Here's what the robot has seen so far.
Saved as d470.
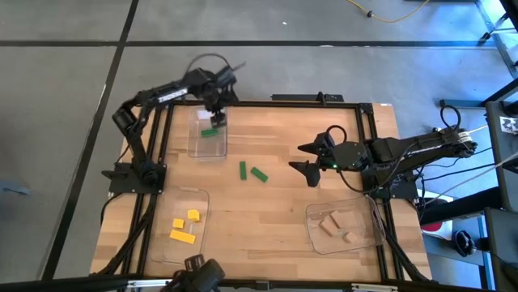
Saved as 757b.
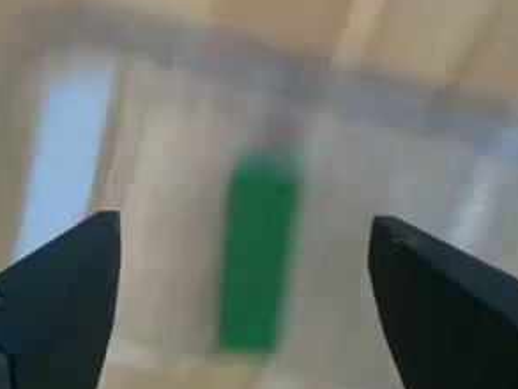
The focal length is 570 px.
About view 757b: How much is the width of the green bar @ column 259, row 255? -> 0.027 meters.
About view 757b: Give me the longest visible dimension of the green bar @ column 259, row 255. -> 0.088 meters.
